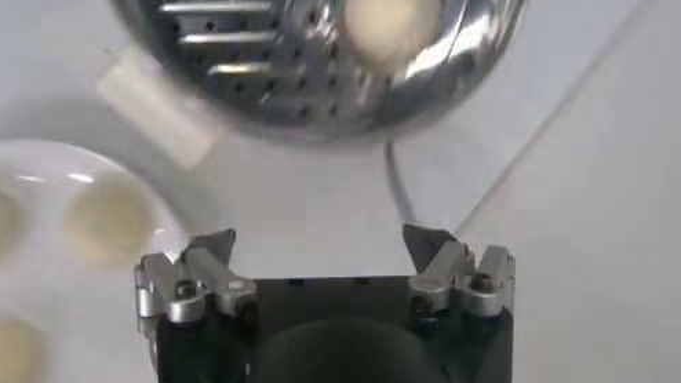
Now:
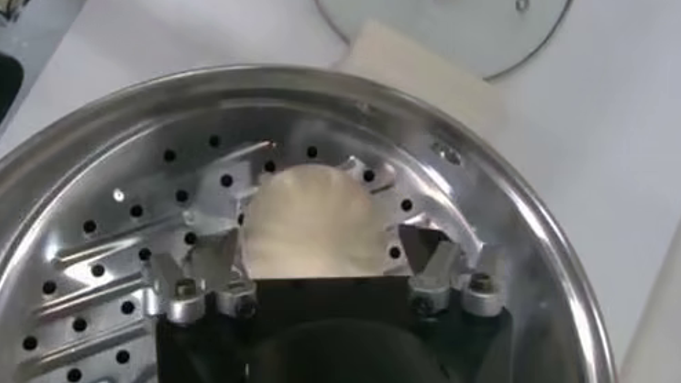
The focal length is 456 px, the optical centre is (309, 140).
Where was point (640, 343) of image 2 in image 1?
[549, 127]
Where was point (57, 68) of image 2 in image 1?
out of view
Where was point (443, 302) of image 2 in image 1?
on the gripper
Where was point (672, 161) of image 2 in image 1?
[610, 5]
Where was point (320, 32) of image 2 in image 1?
out of view
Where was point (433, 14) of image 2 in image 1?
out of view
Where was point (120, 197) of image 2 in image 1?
out of view
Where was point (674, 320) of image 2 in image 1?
[578, 119]
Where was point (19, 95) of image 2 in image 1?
out of view
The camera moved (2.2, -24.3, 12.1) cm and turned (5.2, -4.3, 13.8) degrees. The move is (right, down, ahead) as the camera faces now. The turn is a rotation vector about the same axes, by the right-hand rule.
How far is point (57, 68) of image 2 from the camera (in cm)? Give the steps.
Match in image 1: out of view, so can't triangulate
Depth: about 37.9 cm
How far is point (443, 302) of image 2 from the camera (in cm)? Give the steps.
Match in image 1: it moves with the camera, so can't triangulate
Depth: about 14.9 cm
